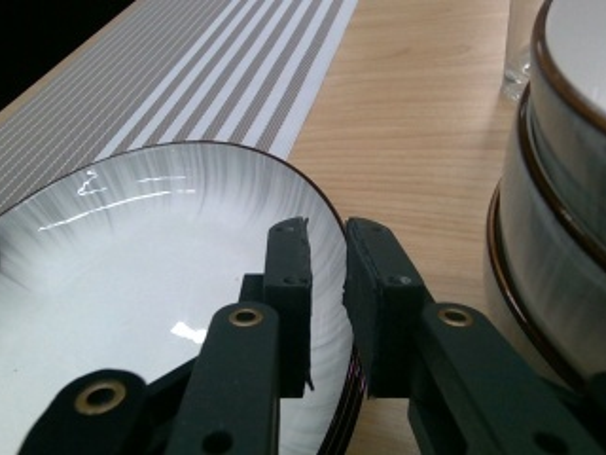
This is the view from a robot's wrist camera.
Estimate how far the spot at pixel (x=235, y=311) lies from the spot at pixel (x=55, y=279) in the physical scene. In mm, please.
approximately 159 mm
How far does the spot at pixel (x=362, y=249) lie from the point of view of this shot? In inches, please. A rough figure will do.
approximately 4 in
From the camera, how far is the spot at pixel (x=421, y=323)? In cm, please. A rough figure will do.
approximately 7 cm
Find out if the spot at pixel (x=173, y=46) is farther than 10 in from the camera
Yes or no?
yes
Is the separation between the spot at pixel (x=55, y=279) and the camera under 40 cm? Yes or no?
yes
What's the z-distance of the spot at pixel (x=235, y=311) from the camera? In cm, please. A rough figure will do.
approximately 7 cm
